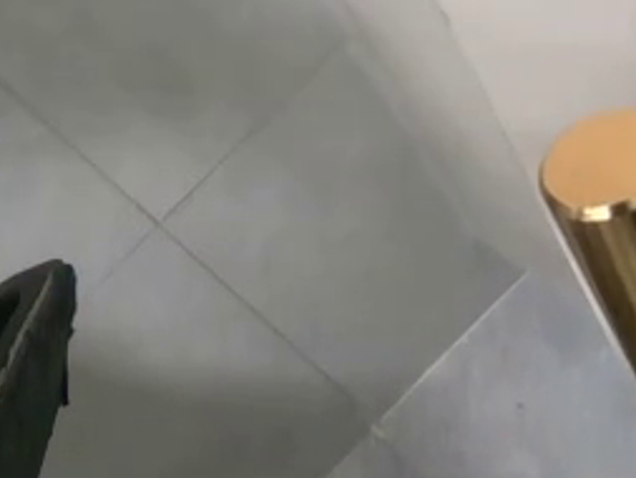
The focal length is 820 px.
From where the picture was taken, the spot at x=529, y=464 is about 78.7 cm away.
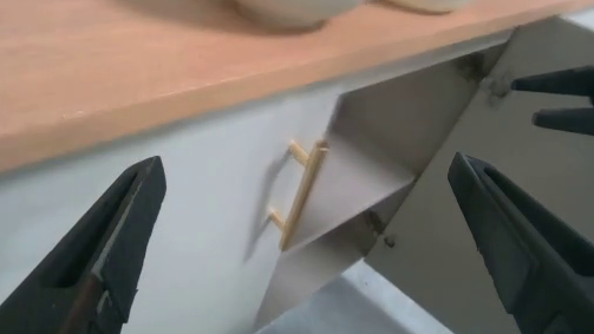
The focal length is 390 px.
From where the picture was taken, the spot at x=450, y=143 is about 68.9 cm away.
